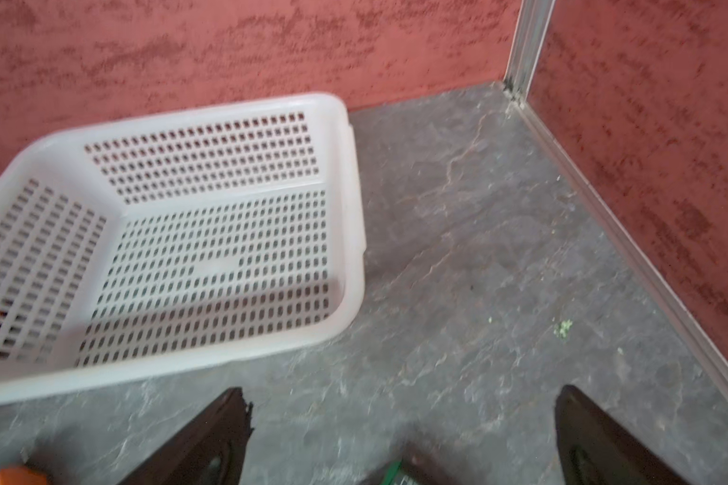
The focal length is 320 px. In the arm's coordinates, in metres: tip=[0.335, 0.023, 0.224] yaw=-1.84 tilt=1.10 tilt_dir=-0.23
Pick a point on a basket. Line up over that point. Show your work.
Basket: pixel (160, 246)
Going straight down, the gripper lands at: (417, 453)
Gap right in the image ≈ -0.301 m
Gap up in the image ≈ 0.192 m
Image right, in the arm's axes = (cos(yaw), sin(yaw)) = (cos(-1.84), sin(-1.84)) = (-0.266, -0.964)
Image up, in the arm's axes = (-sin(yaw), cos(yaw)) = (0.964, -0.266)
Move = gap right × image right + gap up × image up = -0.301 × (-0.266, -0.964) + 0.192 × (0.964, -0.266) = (0.265, 0.239) m
New position = tip + move = (0.335, 0.023) + (0.265, 0.239) = (0.600, 0.262) m
Length of the move = √(0.265² + 0.239²) = 0.357 m
Lined up to begin with (within 0.02 m)? 0.357 ≥ 0.02, so no
